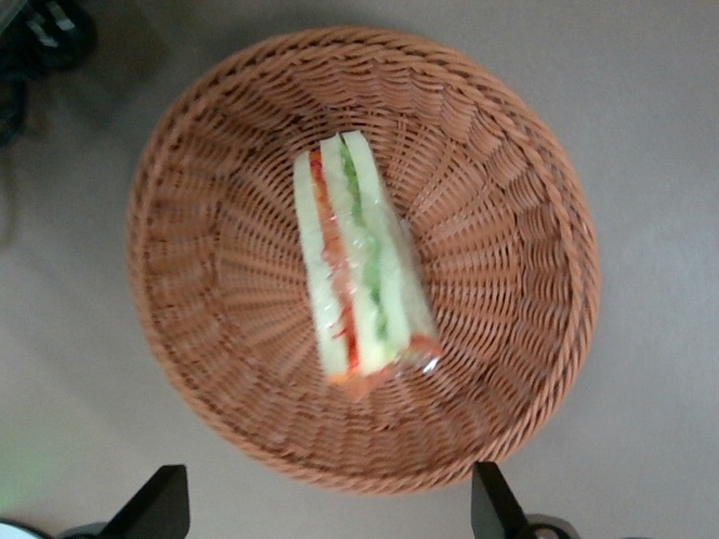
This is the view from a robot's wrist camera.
Q1. What translation, sideways and vertical only, points the jaws at the round reddish-brown wicker basket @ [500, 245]?
[A] 8.0 cm to the left, 6.6 cm down
[B] 8.0 cm to the right, 6.6 cm up
[C] 8.0 cm to the left, 6.6 cm up
[D] 8.0 cm to the right, 6.6 cm down
A1. [B]

Q2. Please estimate the fingertips' distance from the wrapped sandwich.
[A] 6.2 cm
[B] 28.6 cm
[C] 10.3 cm
[D] 17.2 cm
A2. [C]

Q3. Would the hand remain short of the round reddish-brown wicker basket following a 40 cm forward move along its axis?
[A] No
[B] Yes
A3. [A]

